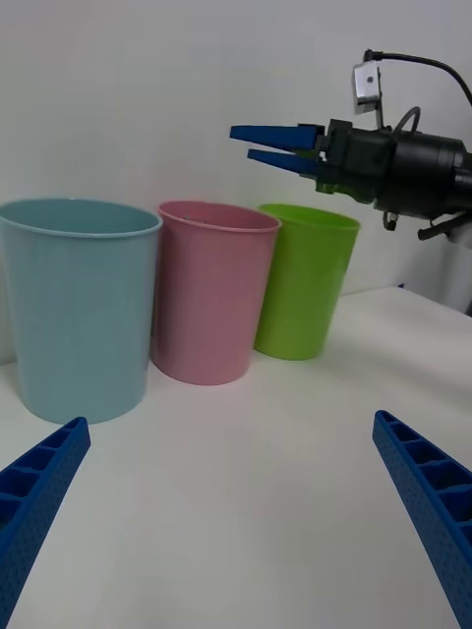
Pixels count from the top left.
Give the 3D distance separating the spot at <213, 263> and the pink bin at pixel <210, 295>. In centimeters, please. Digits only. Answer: 3.9
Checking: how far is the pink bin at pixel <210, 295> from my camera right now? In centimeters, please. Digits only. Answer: 45.9
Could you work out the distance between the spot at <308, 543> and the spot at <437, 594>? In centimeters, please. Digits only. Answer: 10.5
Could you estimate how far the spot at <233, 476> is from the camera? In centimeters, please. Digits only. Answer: 38.4
